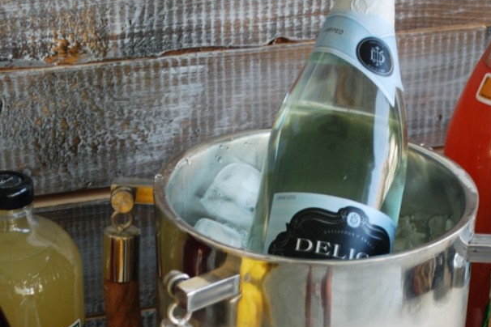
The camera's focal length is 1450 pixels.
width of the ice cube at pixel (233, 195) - 3.8cm
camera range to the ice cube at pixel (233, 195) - 87.0cm
